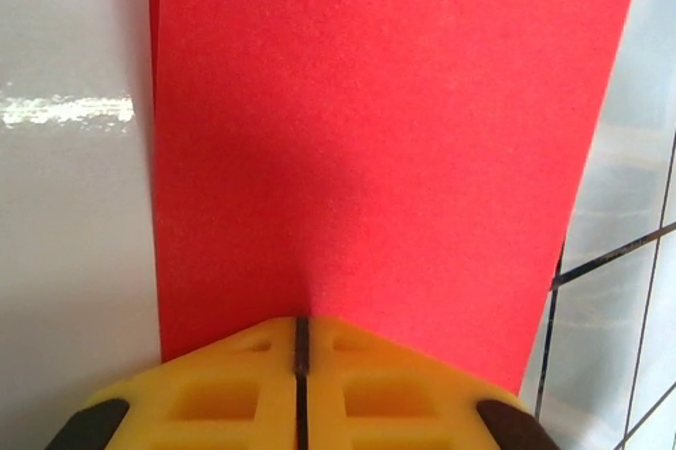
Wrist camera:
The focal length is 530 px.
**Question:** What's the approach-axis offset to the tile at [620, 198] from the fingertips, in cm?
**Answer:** about 9.5 cm

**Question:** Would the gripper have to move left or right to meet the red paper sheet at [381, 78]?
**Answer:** right

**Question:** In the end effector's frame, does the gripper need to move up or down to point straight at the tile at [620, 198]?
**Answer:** down

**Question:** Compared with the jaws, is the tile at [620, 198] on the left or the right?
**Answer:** right

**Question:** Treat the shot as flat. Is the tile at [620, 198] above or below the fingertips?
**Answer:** above

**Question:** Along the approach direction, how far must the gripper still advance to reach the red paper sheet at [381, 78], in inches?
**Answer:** about 0.2 in

